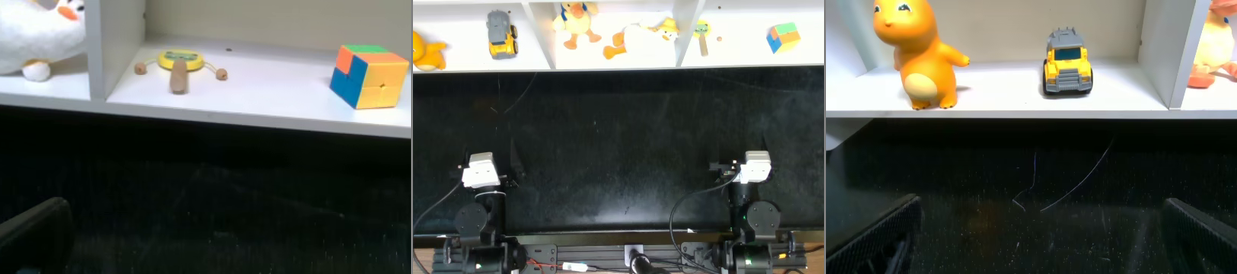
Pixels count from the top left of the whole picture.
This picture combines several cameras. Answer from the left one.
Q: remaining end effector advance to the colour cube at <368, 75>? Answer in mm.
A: around 249 mm
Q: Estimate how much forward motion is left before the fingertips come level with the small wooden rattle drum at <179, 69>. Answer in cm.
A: around 28.0 cm
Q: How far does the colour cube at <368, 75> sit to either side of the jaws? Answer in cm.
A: right by 12.4 cm
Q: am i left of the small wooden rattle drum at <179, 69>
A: no
